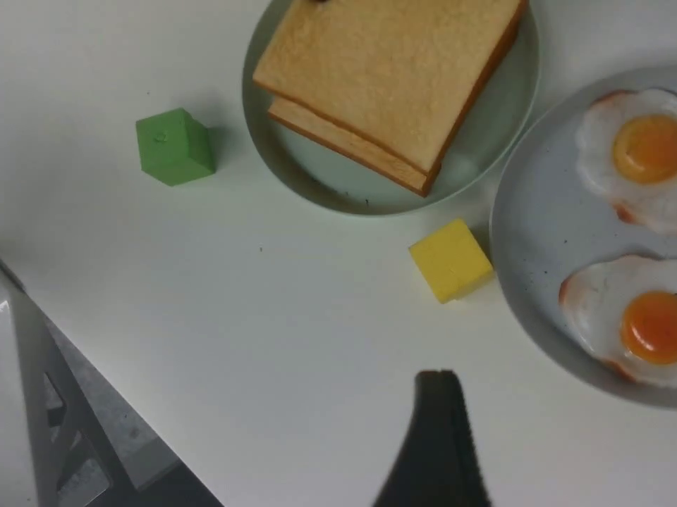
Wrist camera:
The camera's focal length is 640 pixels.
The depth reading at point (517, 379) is 14 inches.
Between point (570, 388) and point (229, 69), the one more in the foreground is point (570, 388).
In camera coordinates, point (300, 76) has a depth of 15 inches.
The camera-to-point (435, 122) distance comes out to 14 inches.
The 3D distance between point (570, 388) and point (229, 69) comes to 12 inches.
